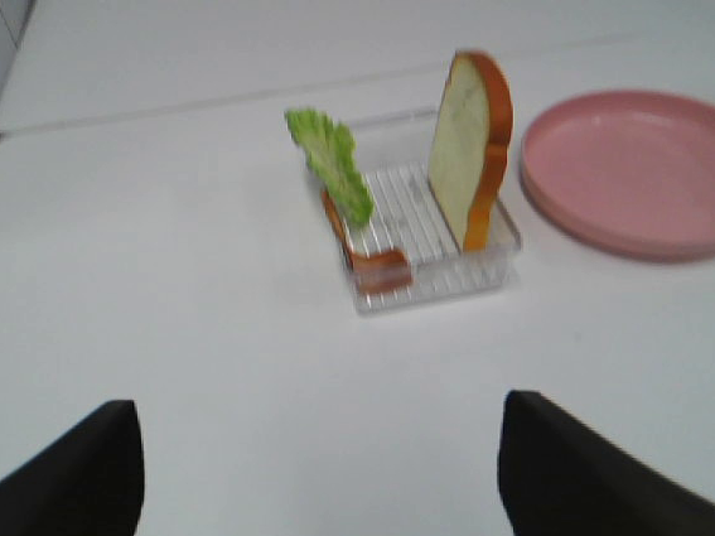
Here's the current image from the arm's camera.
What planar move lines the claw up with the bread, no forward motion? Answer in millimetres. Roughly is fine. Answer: 124 to the right and 15 up
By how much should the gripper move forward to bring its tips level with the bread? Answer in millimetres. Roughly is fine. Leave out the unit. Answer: 375
